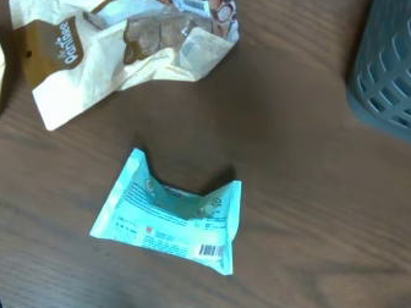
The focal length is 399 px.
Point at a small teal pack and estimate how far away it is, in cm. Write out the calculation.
Pixel: (170, 213)
Edges: (110, 191), (238, 228)
Span in pixels = sqrt((238 - 110)^2 + (228 - 191)^2) = 133 px
True span ≈ 11.7 cm
Distance = focal length * true span / span in pixels = 399 * 11.7 / 133 = 35.1 cm
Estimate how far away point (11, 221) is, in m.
0.35
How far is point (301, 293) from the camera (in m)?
0.38
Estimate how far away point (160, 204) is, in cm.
33.8
